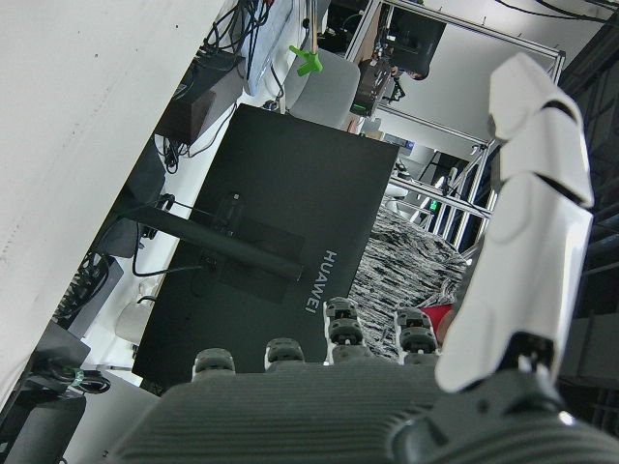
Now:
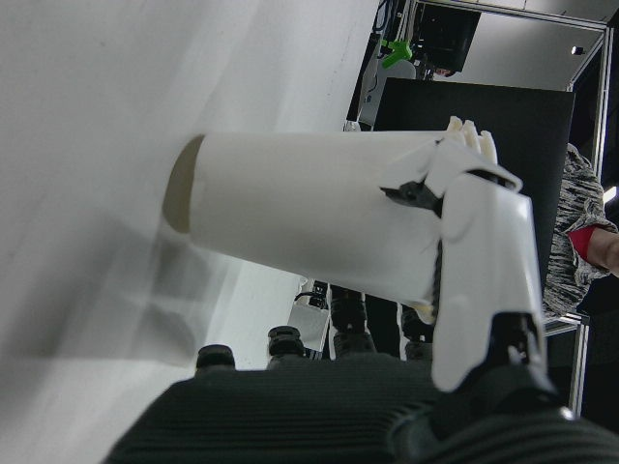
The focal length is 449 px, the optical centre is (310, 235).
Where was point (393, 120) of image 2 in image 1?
[234, 147]
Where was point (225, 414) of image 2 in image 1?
on the gripper
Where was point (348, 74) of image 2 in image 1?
[133, 116]
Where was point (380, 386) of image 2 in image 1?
on the gripper
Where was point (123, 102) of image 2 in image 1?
out of view
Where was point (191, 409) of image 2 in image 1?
on the gripper
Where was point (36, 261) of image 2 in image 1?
out of view
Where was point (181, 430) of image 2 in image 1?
on the gripper
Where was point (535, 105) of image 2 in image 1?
[363, 154]
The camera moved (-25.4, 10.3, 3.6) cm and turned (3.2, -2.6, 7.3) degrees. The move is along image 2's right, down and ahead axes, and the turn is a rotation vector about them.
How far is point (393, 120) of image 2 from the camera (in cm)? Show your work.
In image 1: (234, 147)
Lens distortion: small
With the camera's turn undone = (234, 147) rotated by (-3.2, 2.6, -7.3) degrees = (247, 182)
Parallax in x = 247 − 393 = -146 px
Pixels from centre = 247 − 310 = -63 px
Depth = (focal length × move right − pixels from centre × move ahead) / parallax = (449 × (-25.4) − (-63) × 3.6) / (-146) = (-11404.6 − (-226.8)) / (-146) = -11177.8 / (-146) = 76.6 cm
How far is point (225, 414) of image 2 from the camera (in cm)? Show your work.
In image 1: it moves with the camera, so can't triangulate
Depth by eye ≈ 8.2 cm
